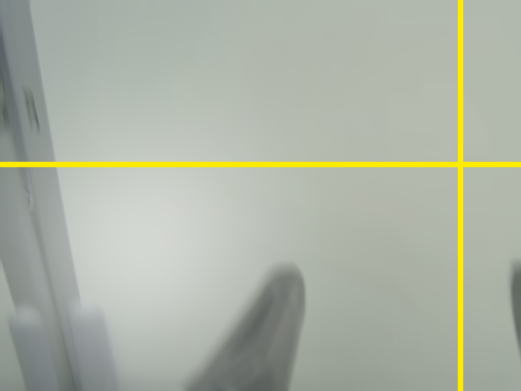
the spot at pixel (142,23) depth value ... 54.4 cm
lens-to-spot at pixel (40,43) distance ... 55.6 cm
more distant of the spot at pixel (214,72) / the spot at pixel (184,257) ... The spot at pixel (184,257)
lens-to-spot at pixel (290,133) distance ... 57.8 cm
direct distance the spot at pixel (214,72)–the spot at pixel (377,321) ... 37.3 cm
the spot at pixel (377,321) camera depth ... 68.5 cm
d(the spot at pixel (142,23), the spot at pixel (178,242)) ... 23.9 cm
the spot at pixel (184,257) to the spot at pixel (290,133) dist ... 20.0 cm
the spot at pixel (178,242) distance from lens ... 64.3 cm
